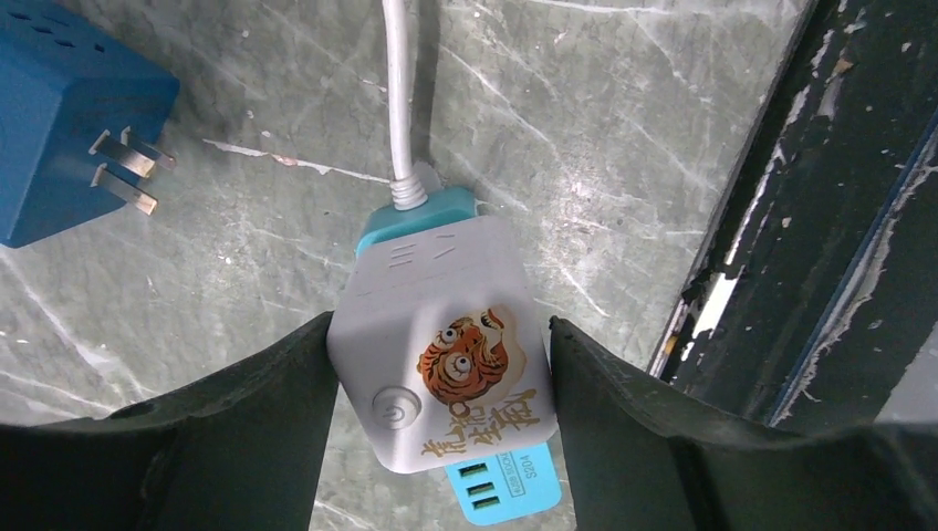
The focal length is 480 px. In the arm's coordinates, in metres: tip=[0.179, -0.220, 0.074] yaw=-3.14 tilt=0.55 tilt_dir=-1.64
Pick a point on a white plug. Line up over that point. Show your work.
White plug: pixel (438, 354)
Where the gripper would land: (448, 324)
Gap right in the picture ≈ -0.002 m
Gap up in the picture ≈ 0.004 m
Picture right, in the arm's axes = (cos(yaw), sin(yaw)) = (cos(-3.14), sin(-3.14)) = (-1.000, -0.002)
Picture up, in the arm's axes = (-sin(yaw), cos(yaw)) = (0.002, -1.000)
Move = gap right × picture right + gap up × picture up = -0.002 × (-1.000, -0.002) + 0.004 × (0.002, -1.000) = (0.002, -0.004) m
New position = tip + move = (0.179, -0.220) + (0.002, -0.004) = (0.181, -0.224) m
Distance to move = √(0.002² + (-0.004)²) = 0.004 m
Lined up before the move (within 0.02 m)? 0.004 < 0.02, so yes
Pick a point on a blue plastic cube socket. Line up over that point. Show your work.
Blue plastic cube socket: pixel (83, 87)
Where the gripper would land: (448, 324)
Gap right in the picture ≈ -0.102 m
Gap up in the picture ≈ 0.068 m
Picture right, in the arm's axes = (cos(yaw), sin(yaw)) = (cos(-3.14), sin(-3.14)) = (-1.000, -0.002)
Picture up, in the arm's axes = (-sin(yaw), cos(yaw)) = (0.002, -1.000)
Move = gap right × picture right + gap up × picture up = -0.102 × (-1.000, -0.002) + 0.068 × (0.002, -1.000) = (0.102, -0.068) m
New position = tip + move = (0.179, -0.220) + (0.102, -0.068) = (0.281, -0.288) m
Distance to move = √(0.102² + (-0.068)²) = 0.123 m
Lined up before the move (within 0.02 m)? 0.123 ≥ 0.02, so no
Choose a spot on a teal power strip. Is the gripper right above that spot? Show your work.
Teal power strip: pixel (506, 483)
Where the gripper would land: (448, 324)
Gap right in the picture ≈ 0.027 m
Gap up in the picture ≈ -0.104 m
Picture right, in the arm's axes = (cos(yaw), sin(yaw)) = (cos(-3.14), sin(-3.14)) = (-1.000, -0.002)
Picture up, in the arm's axes = (-sin(yaw), cos(yaw)) = (0.002, -1.000)
Move = gap right × picture right + gap up × picture up = 0.027 × (-1.000, -0.002) + (-0.104) × (0.002, -1.000) = (-0.027, 0.104) m
New position = tip + move = (0.179, -0.220) + (-0.027, 0.104) = (0.152, -0.116) m
Distance to move = √((-0.027)² + 0.104²) = 0.107 m
Lined up (within 0.02 m)? 0.107 ≥ 0.02, so no
